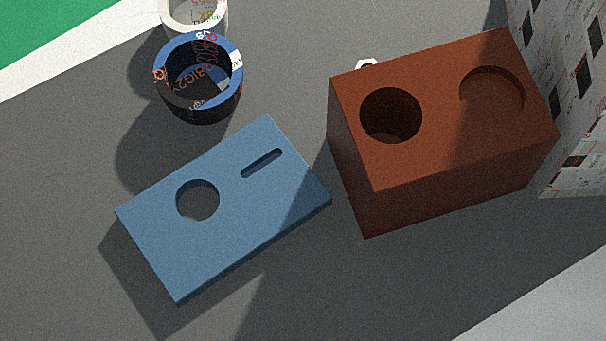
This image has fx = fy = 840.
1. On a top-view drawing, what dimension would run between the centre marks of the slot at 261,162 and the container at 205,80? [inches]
2 inches.
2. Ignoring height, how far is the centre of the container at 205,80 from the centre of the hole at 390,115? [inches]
4 inches.
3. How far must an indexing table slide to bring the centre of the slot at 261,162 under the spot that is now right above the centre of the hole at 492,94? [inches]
4 inches.
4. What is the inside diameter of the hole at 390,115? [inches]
1 inch.
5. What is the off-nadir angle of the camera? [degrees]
22°.
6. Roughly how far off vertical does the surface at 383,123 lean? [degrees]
0°.
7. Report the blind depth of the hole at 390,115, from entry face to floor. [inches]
2 inches.
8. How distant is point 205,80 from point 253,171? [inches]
2 inches.
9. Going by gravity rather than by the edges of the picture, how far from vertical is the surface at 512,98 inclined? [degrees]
90°.
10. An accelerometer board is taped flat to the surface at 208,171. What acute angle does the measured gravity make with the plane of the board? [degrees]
90°.
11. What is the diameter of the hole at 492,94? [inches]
1 inch.
